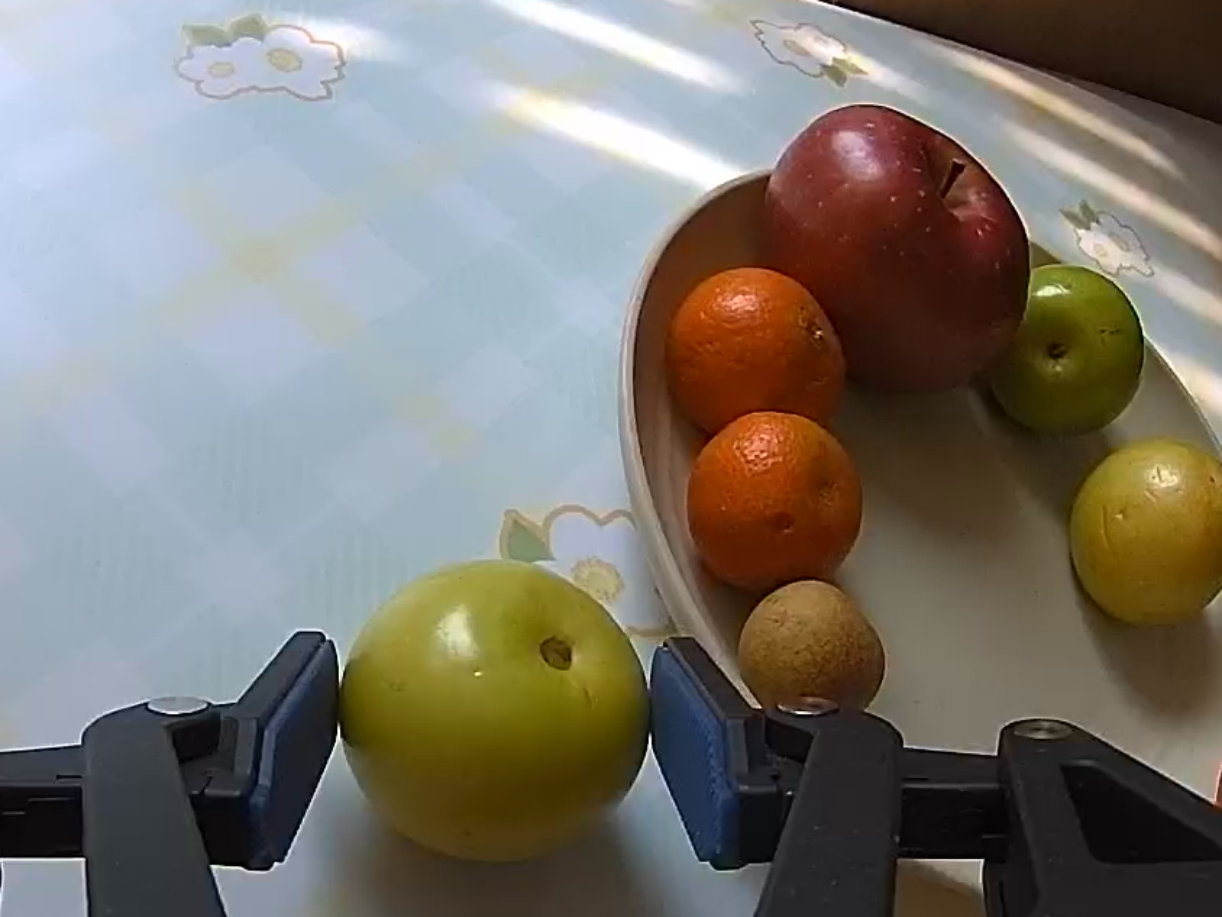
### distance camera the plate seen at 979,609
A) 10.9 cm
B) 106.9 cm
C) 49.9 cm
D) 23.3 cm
D) 23.3 cm

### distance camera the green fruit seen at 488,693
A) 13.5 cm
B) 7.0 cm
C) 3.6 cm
A) 13.5 cm

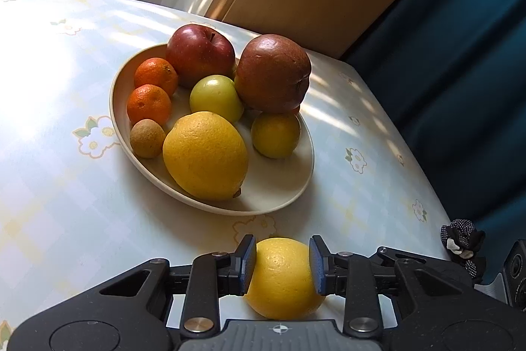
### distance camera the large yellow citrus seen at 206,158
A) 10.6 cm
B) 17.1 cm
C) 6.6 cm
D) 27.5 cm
B) 17.1 cm

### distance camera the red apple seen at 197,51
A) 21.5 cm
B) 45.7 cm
A) 21.5 cm

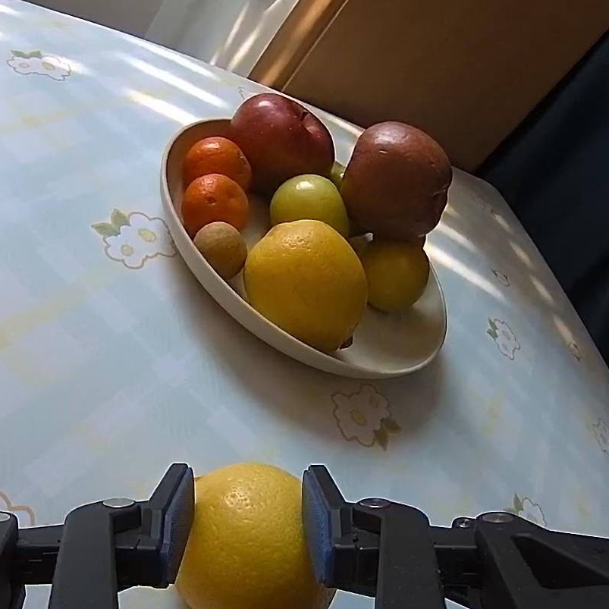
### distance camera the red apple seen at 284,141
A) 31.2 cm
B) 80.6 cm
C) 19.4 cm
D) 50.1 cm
A) 31.2 cm

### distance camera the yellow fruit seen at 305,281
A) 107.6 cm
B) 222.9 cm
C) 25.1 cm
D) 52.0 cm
C) 25.1 cm

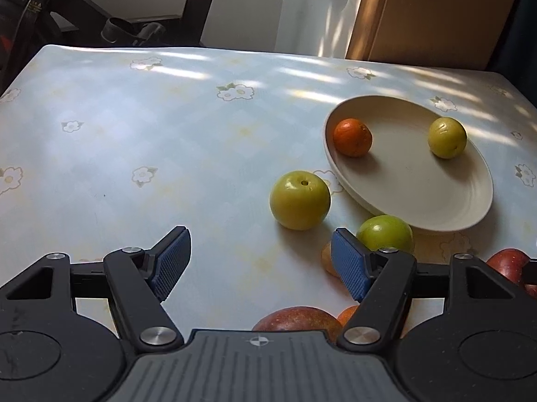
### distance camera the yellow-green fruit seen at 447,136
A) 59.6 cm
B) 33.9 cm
B) 33.9 cm

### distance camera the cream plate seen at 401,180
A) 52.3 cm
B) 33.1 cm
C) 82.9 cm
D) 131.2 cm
B) 33.1 cm

